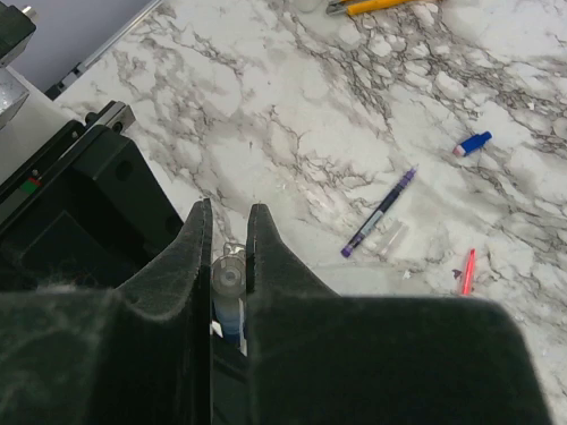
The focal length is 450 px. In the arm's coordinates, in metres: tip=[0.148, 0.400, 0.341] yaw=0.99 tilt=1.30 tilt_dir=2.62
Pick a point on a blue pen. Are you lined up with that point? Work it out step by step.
Blue pen: pixel (367, 227)
Going straight down, the gripper lands at: (324, 308)
Offset right in the picture ≈ 0.050 m
Offset up in the picture ≈ 0.076 m
Picture right, in the arm's axes = (cos(yaw), sin(yaw)) = (cos(0.99), sin(0.99)) = (0.549, 0.836)
Picture up, in the arm's axes = (-sin(yaw), cos(yaw)) = (-0.836, 0.549)
Move = offset right * picture right + offset up * picture up = 0.050 * (0.549, 0.836) + 0.076 * (-0.836, 0.549) = (-0.036, 0.084) m
Goal = tip + move = (0.148, 0.400) + (-0.036, 0.084) = (0.112, 0.484) m
Distance to move = sqrt((-0.036)^2 + 0.084^2) = 0.091 m
Lined up (within 0.02 m)? 0.091 >= 0.02, so no
